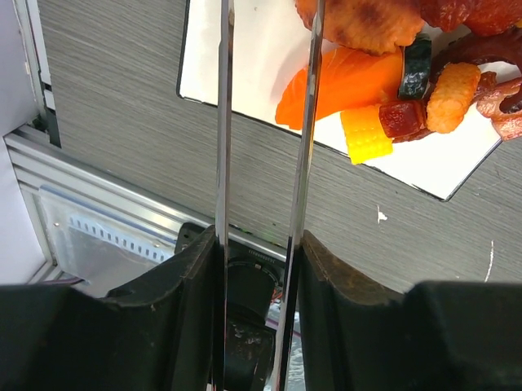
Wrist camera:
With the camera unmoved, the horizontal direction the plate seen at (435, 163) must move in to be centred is left.
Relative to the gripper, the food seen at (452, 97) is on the right.
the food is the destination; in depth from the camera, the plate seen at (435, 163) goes closer
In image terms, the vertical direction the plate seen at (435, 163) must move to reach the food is up.
